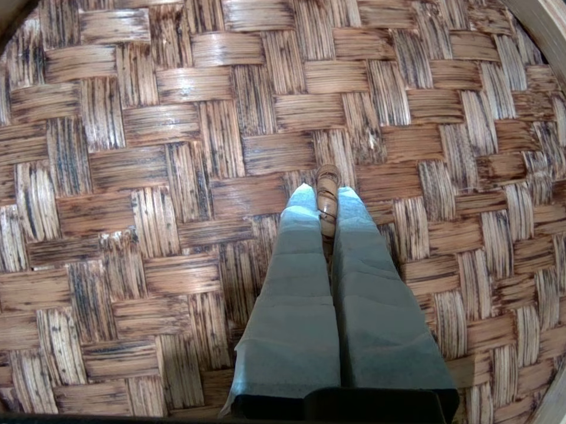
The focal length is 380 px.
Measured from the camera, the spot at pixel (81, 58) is thirteen centimetres away.
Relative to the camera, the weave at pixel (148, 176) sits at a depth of thirteen centimetres.
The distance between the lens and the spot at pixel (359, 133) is fourteen centimetres.
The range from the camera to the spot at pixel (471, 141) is fourteen centimetres.
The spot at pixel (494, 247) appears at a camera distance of fourteen centimetres.
